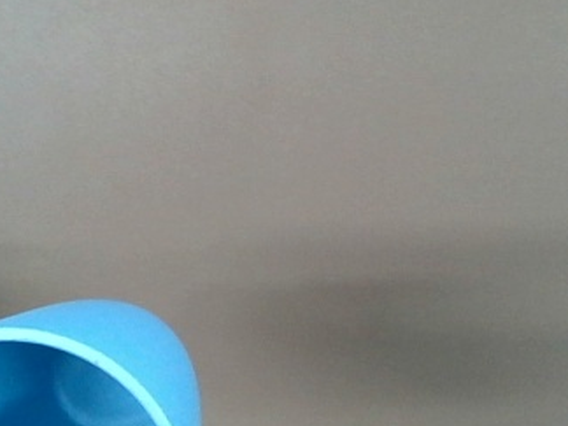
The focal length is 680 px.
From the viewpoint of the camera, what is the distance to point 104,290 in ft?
1.549

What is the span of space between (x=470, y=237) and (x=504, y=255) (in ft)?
0.086

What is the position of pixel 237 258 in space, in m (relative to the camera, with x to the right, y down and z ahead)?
(-0.033, 0.032, 0.471)

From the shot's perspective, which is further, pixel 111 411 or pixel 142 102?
pixel 142 102

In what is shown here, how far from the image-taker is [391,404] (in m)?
0.491

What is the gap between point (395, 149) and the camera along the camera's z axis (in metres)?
0.463

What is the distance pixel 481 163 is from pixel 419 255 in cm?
7.3

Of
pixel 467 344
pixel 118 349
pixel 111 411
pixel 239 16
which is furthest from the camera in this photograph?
pixel 467 344

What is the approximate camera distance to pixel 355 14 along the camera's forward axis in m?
0.448

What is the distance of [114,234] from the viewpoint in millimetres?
466

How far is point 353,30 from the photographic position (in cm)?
45.0

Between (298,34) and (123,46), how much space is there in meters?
0.116

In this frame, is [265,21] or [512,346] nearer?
[265,21]

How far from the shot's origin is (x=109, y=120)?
45.4 cm

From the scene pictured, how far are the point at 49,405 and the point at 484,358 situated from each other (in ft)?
1.128

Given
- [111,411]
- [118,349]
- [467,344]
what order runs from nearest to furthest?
[118,349] < [111,411] < [467,344]

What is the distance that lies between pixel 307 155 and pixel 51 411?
0.275m

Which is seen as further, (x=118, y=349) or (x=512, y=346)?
(x=512, y=346)

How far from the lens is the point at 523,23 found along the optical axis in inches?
17.81

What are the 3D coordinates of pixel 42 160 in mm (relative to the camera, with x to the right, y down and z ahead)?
(-166, -36, 457)

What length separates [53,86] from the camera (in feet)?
1.474

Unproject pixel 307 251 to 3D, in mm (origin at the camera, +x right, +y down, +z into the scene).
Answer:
(16, 27, 472)

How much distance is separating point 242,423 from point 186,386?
0.332 metres
